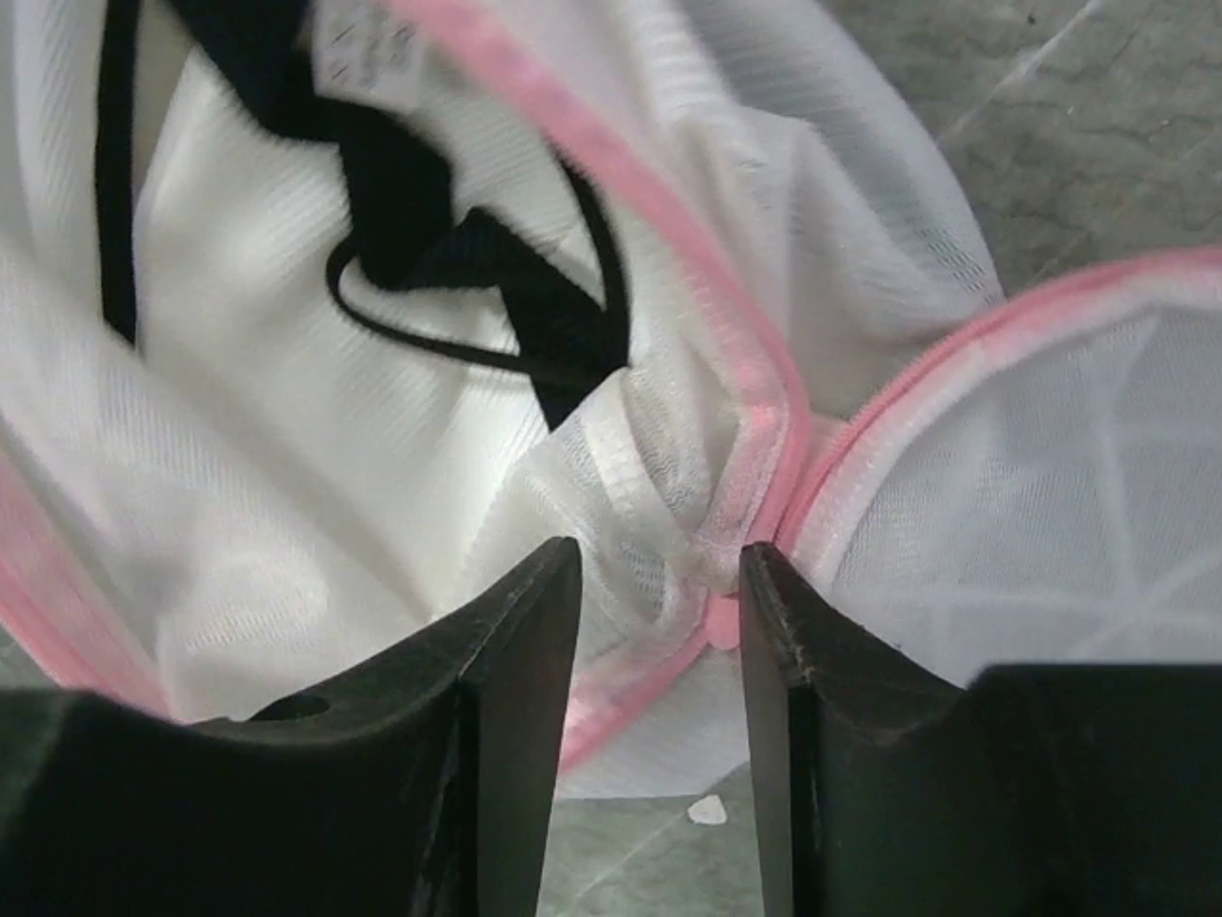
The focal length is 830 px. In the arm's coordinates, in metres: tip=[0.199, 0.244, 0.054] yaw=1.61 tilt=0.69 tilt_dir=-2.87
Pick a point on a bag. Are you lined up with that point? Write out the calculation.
Bag: at (1156, 467)
Where the gripper would land, going straight down: (663, 553)
Offset right in the image ≈ 0.091 m
Offset up in the image ≈ 0.013 m
Image right, in the arm's axes = (cos(yaw), sin(yaw)) = (cos(1.61), sin(1.61)) = (-0.039, 0.999)
Image up, in the arm's axes = (-sin(yaw), cos(yaw)) = (-0.999, -0.039)
Move = offset right × image right + offset up × image up = 0.091 × (-0.039, 0.999) + 0.013 × (-0.999, -0.039) = (-0.017, 0.090) m
Target = tip + move = (0.199, 0.244) + (-0.017, 0.090) = (0.182, 0.334) m
Distance to move = √((-0.017)² + 0.090²) = 0.092 m
Lined up (within 0.02 m)? 0.092 ≥ 0.02, so no
